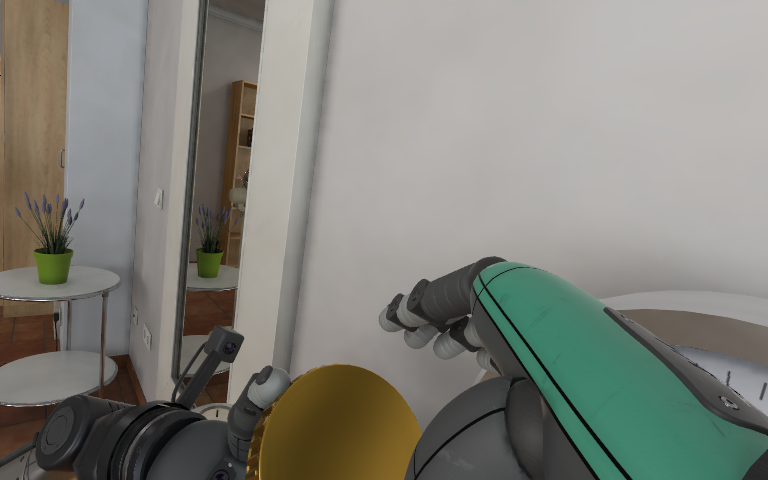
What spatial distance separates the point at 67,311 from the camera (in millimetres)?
2090

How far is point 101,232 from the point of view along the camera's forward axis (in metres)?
2.157

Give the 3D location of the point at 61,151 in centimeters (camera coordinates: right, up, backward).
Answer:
(-188.1, 51.6, -245.0)

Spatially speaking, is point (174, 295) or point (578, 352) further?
point (174, 295)

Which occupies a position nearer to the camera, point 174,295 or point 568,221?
point 568,221

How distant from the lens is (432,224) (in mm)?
554

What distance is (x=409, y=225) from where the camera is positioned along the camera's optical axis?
588 millimetres

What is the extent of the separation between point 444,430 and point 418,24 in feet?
1.944

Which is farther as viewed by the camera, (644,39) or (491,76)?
(491,76)

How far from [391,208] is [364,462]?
449 millimetres

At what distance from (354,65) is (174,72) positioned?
1.277 meters

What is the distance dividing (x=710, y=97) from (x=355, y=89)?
495 mm

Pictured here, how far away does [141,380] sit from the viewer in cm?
206.9

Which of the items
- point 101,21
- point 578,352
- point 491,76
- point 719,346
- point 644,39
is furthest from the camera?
point 101,21

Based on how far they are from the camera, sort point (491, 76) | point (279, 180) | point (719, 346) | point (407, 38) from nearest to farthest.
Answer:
point (719, 346) < point (491, 76) < point (407, 38) < point (279, 180)

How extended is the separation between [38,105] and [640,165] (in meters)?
3.336

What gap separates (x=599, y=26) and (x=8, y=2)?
10.919ft

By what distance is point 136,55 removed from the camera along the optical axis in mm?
2088

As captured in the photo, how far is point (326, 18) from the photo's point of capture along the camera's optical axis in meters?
0.745

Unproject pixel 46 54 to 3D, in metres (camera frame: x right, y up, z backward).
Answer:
(-2.064, 1.134, -2.569)

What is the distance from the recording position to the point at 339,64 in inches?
28.85

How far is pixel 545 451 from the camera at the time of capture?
81 millimetres

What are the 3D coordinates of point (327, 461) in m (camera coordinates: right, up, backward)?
(-0.025, -0.099, -0.187)
